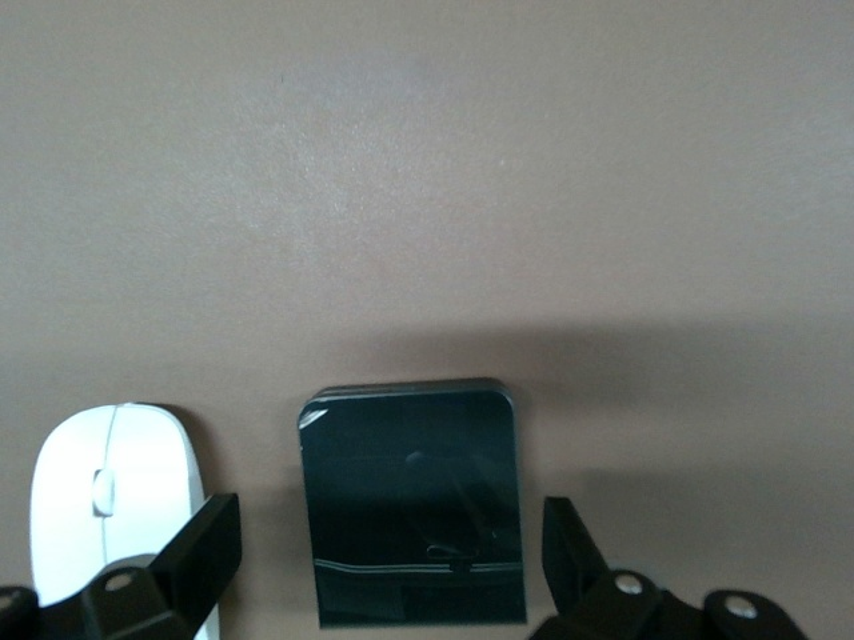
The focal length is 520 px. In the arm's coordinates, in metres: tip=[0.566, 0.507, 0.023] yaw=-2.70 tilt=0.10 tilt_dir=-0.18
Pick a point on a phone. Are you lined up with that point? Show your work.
Phone: at (411, 500)
Spot straight below the gripper: (399, 500)
Offset right in the picture ≈ 0.004 m
Offset up in the picture ≈ -0.001 m
Picture right, in the arm's axes = (cos(yaw), sin(yaw)) = (cos(-2.70), sin(-2.70)) = (-0.904, -0.427)
Picture up, in the arm's axes = (-sin(yaw), cos(yaw)) = (0.427, -0.904)
Move = offset right · picture right + offset up · picture up = 0.004 · (-0.904, -0.427) + (-0.001) · (0.427, -0.904) = (-0.004, -0.001) m
New position = tip + move = (0.566, 0.507) + (-0.004, -0.001) = (0.562, 0.506) m
Distance to move = √((-0.004)² + (-0.001)²) = 0.004 m
Lined up (within 0.02 m)? 0.004 < 0.02, so yes
